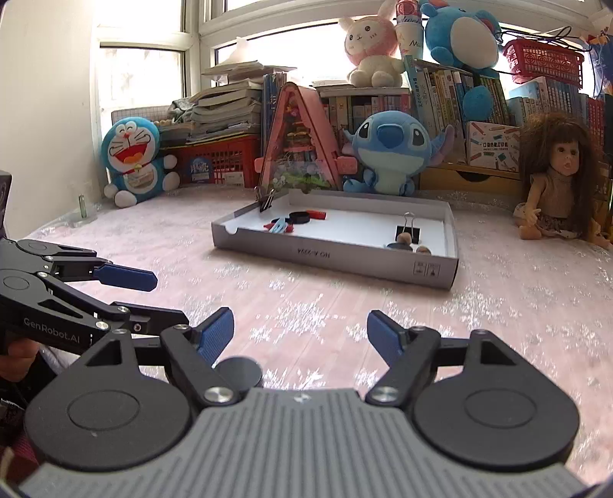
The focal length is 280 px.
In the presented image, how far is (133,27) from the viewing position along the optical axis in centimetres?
58.6

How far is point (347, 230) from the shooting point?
416mm

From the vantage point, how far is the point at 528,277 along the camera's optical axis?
26.0 centimetres

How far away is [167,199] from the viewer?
2.188 feet

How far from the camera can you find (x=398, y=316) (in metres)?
0.232

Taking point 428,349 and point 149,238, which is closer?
point 428,349

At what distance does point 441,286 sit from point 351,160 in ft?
1.128

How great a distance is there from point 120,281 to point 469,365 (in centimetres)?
24.7

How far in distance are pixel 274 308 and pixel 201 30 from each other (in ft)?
3.541

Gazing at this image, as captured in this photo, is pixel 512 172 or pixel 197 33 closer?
pixel 512 172

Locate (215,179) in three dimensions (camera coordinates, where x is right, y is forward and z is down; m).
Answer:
(-0.238, 0.738, -0.174)

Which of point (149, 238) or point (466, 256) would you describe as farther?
point (149, 238)

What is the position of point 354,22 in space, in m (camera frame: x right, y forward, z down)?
(0.140, 0.588, -0.593)

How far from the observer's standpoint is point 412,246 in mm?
356

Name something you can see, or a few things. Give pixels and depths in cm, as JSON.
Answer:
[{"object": "shallow white tray", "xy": [326, 255], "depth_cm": 30.6}, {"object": "black binder clip", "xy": [408, 230], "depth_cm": 37.5}, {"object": "Doraemon plush", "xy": [134, 161], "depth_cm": 64.3}, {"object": "black disc", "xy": [299, 217], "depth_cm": 44.9}]

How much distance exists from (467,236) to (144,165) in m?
0.766

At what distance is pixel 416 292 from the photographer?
0.863ft

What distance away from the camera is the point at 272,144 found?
1.793ft
